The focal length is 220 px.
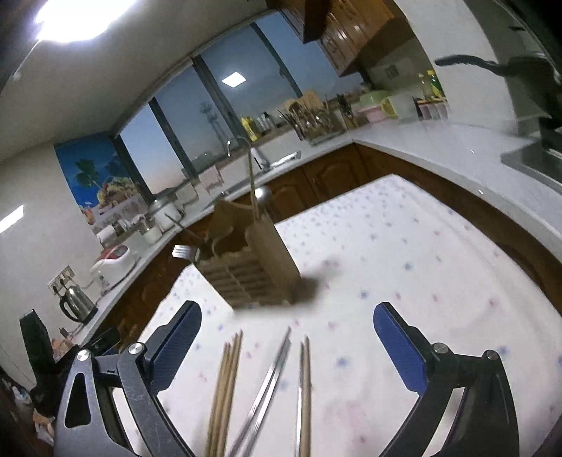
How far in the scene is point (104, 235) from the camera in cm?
136.6

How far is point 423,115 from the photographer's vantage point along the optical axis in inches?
28.70

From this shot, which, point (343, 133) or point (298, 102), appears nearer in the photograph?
point (298, 102)

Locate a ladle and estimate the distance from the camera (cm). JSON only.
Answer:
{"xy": [262, 195], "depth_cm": 32.2}

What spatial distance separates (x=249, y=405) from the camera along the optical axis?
0.667 ft

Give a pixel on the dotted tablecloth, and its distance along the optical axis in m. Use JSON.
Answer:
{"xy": [404, 253], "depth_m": 0.290}

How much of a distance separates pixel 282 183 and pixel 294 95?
0.996 metres

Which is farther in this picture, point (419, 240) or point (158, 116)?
point (158, 116)

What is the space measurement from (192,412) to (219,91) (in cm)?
223.8

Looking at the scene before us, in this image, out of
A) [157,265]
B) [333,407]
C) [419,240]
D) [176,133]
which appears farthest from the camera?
[176,133]

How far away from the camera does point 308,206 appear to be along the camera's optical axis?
1.357 m

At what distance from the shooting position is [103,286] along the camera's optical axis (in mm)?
1031

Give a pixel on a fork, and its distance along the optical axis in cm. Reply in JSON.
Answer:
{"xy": [183, 251], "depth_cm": 35.0}

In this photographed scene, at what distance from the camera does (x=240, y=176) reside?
1.840 meters

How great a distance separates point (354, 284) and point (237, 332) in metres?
0.204

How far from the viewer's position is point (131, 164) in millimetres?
1945

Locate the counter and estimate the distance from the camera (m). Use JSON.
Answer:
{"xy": [439, 148], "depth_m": 0.411}

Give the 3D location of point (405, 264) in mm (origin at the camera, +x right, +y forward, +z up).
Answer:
(169, 272, -33)

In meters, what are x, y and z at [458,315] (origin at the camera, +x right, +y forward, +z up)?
(0.183, 0.165, -0.079)

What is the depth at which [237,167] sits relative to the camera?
5.901 feet

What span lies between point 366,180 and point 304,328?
3.871ft
